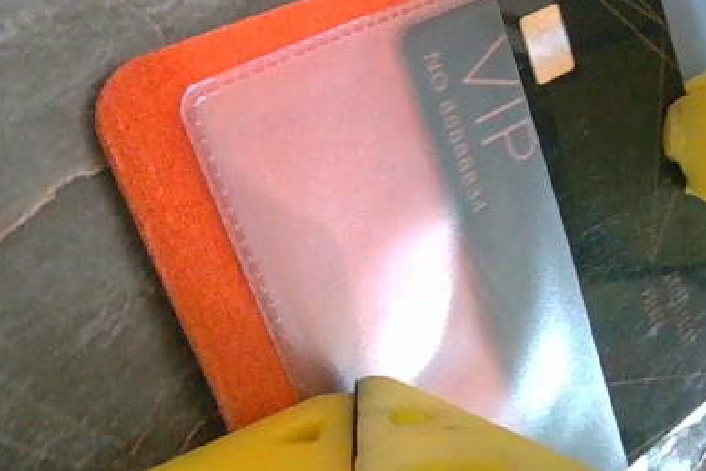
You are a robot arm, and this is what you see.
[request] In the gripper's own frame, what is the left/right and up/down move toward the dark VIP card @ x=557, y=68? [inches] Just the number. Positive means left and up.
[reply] (-1.2, 1.4)
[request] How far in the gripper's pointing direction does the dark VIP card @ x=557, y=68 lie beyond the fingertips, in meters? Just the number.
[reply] 0.040
